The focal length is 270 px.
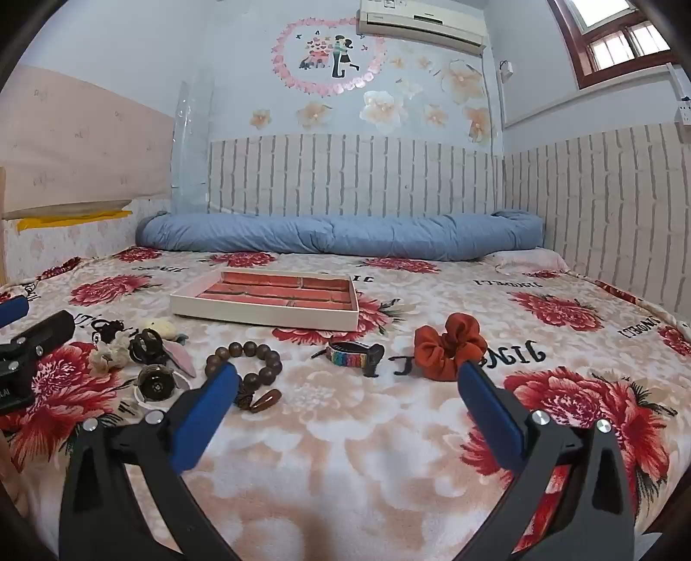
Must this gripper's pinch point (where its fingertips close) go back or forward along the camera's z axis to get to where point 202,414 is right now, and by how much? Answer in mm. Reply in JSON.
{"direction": "back", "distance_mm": 56}

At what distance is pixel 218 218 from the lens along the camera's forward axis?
110.3 cm

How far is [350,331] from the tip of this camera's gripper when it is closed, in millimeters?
287

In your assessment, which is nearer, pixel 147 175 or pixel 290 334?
pixel 290 334

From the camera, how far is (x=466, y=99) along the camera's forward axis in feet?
4.08

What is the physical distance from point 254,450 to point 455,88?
1863mm

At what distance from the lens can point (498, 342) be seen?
1.192 feet

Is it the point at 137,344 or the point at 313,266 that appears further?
the point at 313,266

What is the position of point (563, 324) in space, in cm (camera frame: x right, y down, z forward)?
(45.9, 8.8, 41.9)

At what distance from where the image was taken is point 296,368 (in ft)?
0.98

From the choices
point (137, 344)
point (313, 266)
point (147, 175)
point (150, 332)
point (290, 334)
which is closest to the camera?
point (137, 344)

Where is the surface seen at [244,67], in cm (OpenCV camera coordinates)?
(-64.5, -136.0, 117.4)

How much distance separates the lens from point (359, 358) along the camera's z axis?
1.015 ft

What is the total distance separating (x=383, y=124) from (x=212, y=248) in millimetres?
1120

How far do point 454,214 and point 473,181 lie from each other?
0.45 metres

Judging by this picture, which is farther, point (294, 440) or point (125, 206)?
point (125, 206)

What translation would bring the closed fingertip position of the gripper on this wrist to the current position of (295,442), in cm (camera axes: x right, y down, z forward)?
(-4.0, 8.7, 4.8)

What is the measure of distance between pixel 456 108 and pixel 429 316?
4.821ft

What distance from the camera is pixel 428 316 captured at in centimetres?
47.7

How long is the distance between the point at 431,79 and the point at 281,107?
36.46 inches

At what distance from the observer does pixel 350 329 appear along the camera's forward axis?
0.41m

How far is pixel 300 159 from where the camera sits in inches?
53.50

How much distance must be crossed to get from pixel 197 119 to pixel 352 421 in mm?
1803

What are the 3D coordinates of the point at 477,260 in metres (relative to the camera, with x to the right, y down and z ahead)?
(0.575, -0.102, 1.073)

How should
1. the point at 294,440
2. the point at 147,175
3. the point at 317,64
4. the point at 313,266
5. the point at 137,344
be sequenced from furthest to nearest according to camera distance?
the point at 317,64 → the point at 147,175 → the point at 313,266 → the point at 137,344 → the point at 294,440

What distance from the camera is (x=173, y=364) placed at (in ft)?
0.87

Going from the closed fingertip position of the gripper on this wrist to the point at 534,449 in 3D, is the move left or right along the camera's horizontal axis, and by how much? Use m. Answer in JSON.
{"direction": "right", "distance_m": 0.050}
